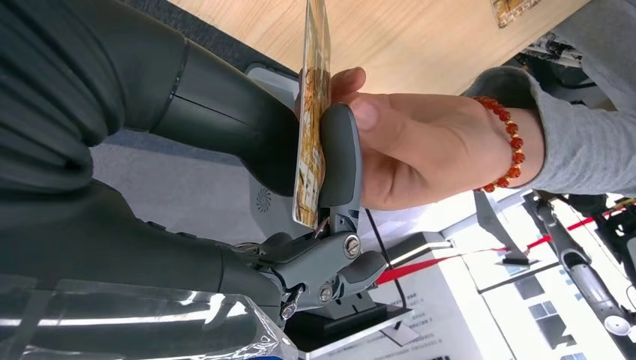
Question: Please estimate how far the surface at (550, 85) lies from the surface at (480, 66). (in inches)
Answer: Roughly 19.1 inches.

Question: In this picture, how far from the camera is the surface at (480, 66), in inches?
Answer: Roughly 19.0 inches.

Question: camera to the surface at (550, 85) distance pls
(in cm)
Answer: Roughly 81.2 centimeters.

